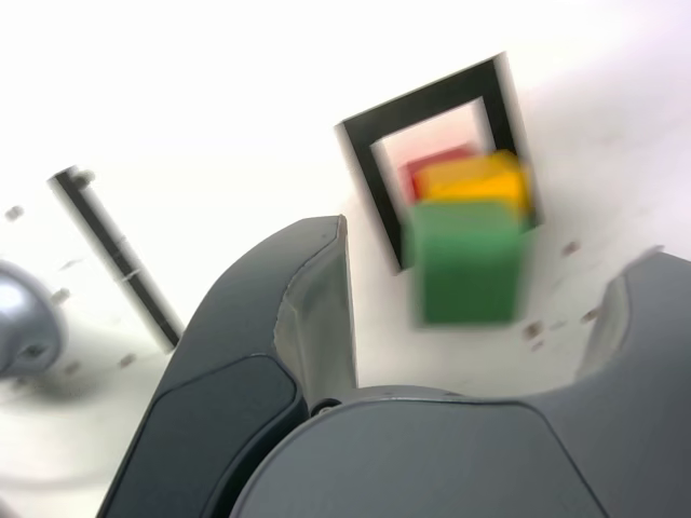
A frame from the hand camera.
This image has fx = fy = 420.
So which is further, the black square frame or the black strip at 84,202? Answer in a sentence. The black strip is farther.
